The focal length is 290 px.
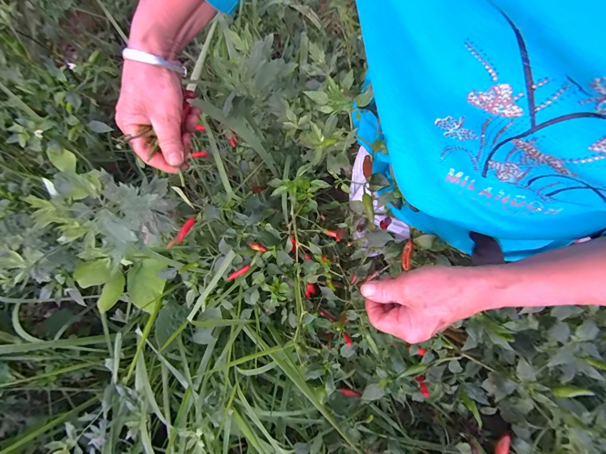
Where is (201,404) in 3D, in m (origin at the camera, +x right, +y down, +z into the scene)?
(-0.194, 0.339, 0.550)

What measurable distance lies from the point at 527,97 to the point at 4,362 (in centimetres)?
98.3

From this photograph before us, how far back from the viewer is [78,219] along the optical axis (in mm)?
493

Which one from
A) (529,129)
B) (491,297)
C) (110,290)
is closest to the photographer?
(529,129)

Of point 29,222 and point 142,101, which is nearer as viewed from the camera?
point 142,101

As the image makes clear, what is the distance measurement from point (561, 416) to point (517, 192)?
28.0 centimetres

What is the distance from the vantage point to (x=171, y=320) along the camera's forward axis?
2.061ft

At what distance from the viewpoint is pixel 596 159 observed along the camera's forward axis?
0.164m

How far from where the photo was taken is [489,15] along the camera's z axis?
14.8 cm

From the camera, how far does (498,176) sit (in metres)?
0.228

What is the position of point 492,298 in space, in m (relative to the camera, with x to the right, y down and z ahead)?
(0.148, 0.056, 0.224)

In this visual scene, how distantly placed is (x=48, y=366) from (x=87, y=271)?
1.161 feet

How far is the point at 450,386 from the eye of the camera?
43.8 cm

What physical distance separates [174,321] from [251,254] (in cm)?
27.5

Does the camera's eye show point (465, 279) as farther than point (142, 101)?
No

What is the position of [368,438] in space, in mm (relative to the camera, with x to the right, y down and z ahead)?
(125, 406, 552)

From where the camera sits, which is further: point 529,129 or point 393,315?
point 393,315

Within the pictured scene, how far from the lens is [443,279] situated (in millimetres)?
236

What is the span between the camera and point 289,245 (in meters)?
0.524

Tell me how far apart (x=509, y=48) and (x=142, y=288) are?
26.28 inches

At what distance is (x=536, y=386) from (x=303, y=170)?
41.6 centimetres

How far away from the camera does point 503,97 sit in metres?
0.167

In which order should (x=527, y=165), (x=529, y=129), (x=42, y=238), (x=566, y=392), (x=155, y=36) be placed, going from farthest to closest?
(x=42, y=238), (x=566, y=392), (x=155, y=36), (x=527, y=165), (x=529, y=129)
